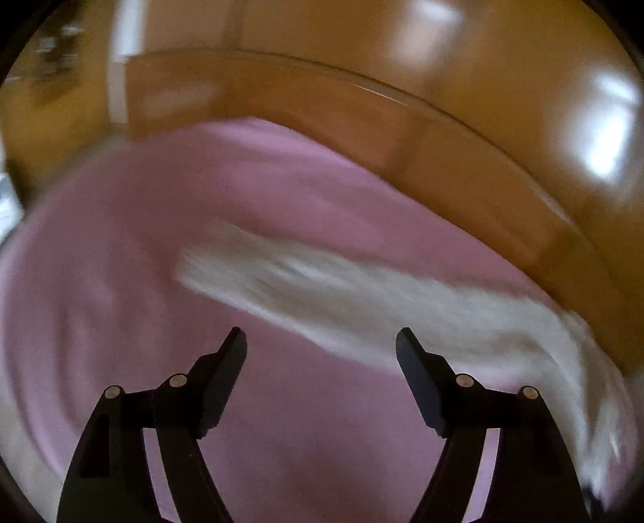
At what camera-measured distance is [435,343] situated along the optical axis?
229mm

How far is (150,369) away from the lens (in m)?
0.15

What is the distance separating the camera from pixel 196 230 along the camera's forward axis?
243 millimetres

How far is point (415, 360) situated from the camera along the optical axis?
9.0cm

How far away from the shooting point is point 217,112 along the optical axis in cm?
45.3

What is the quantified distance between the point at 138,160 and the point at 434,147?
491mm

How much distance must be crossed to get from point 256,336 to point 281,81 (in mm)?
441

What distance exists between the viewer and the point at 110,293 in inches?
6.74

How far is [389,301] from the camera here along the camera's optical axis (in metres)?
0.25

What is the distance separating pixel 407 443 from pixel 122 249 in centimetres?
33.7

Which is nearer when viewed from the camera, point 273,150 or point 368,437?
point 368,437

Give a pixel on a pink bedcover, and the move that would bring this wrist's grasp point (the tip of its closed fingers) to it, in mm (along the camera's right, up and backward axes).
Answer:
(120, 262), offset (-207, 36, -63)

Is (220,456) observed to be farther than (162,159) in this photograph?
No

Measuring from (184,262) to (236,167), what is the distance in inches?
7.01

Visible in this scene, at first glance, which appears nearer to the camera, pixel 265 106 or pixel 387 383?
pixel 387 383

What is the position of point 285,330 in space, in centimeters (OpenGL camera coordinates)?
(-3.1, -5.8, -20.5)

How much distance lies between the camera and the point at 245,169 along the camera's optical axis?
32.9 cm

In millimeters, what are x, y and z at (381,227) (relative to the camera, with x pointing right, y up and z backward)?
(81, 49, -324)
